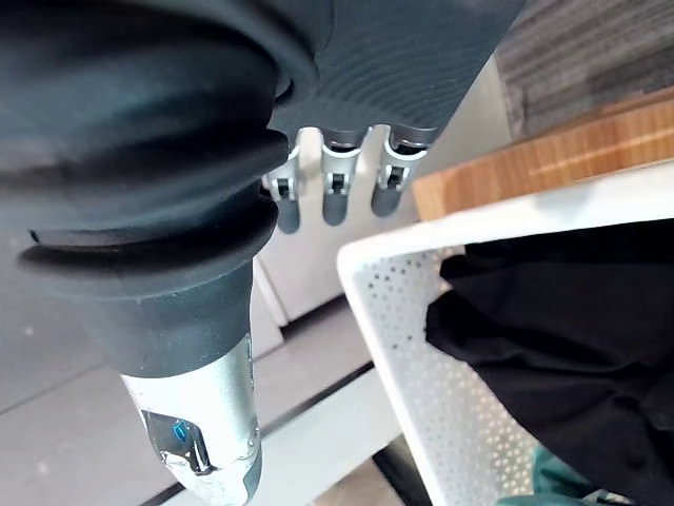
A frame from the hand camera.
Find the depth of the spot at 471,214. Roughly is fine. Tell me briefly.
Depth: 0.20 m.
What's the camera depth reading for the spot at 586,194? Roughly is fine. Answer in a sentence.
It's roughly 0.15 m from the lens.
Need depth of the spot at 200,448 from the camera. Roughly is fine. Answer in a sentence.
It's 0.07 m away.
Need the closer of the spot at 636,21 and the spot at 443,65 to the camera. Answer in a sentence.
The spot at 443,65 is closer to the camera.
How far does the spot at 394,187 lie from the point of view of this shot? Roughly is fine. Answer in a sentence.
The spot at 394,187 sits about 0.17 m away.
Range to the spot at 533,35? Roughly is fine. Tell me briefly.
Roughly 0.51 m.
